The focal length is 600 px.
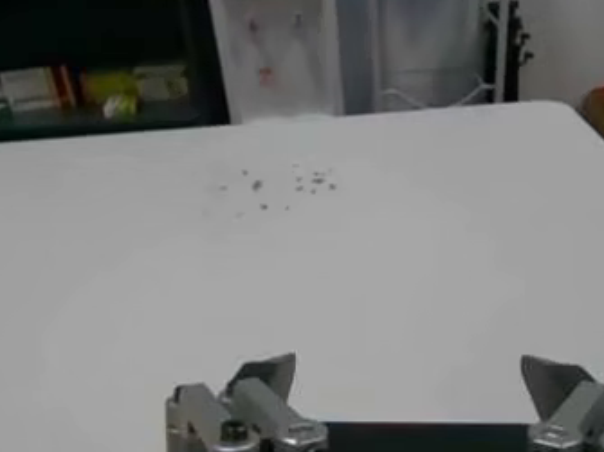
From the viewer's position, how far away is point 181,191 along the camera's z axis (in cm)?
55.2

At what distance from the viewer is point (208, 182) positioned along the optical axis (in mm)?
560

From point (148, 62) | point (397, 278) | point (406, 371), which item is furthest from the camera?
point (148, 62)

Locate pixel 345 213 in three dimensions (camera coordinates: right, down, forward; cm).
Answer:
(3.7, -1.0, 48.6)

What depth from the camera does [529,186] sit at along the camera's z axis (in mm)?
488

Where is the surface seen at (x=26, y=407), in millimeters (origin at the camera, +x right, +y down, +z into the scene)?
(-151, 101, 348)

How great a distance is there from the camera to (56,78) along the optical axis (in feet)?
5.95

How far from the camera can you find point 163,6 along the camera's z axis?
1772 mm

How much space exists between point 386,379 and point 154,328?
156 millimetres

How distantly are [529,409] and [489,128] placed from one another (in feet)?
1.21

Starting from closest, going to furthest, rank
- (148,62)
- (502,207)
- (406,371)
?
(406,371) → (502,207) → (148,62)

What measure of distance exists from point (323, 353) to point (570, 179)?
0.940 feet

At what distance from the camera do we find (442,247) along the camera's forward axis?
0.43 m

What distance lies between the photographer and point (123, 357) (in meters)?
0.37

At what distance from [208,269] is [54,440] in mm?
155

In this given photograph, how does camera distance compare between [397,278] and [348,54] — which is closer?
[397,278]

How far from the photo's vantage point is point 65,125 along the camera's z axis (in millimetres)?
1710

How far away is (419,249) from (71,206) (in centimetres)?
31.3

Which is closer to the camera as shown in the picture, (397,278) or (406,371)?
(406,371)

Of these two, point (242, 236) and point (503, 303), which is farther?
point (242, 236)

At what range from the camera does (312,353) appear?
353 mm

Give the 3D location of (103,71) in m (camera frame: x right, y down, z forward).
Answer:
(-0.575, -0.456, 1.837)

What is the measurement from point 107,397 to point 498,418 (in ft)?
0.71
